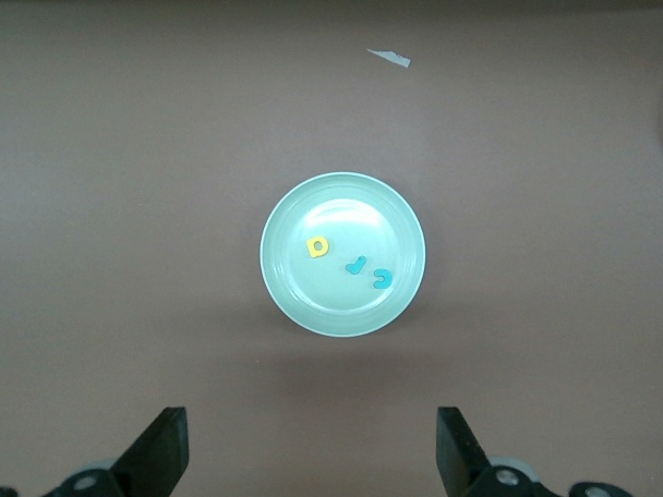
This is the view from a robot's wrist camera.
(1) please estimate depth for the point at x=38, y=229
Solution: roughly 54.2cm
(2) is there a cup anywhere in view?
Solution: No, no cup in view.
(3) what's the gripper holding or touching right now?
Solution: Nothing, the fingers are open and empty.
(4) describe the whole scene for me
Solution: A round pale green plate sits on a plain brownish-grey surface with three small pieces on it, one yellow and two blue, that look like letters or numbers. A small whitish scrap or mark is on the surface above the plate. Two dark gripper fingers show at the bottom corners.
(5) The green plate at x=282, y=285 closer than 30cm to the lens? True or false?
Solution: false
